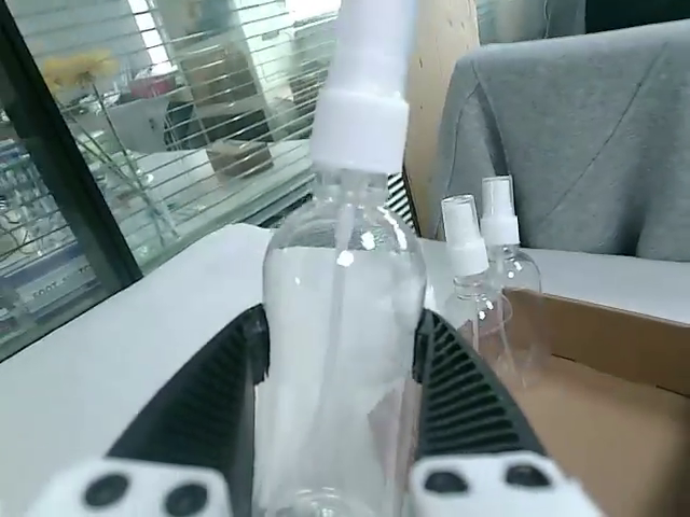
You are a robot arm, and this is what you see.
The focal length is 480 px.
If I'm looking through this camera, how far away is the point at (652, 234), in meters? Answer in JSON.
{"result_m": 0.449}
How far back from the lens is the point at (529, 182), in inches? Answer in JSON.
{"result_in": 19.6}
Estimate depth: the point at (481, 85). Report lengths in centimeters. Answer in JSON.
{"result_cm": 47.7}
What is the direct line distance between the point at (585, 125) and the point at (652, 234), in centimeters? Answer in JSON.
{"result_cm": 12.0}
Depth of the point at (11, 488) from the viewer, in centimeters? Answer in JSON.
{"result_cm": 38.2}
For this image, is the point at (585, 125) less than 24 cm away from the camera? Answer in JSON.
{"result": false}
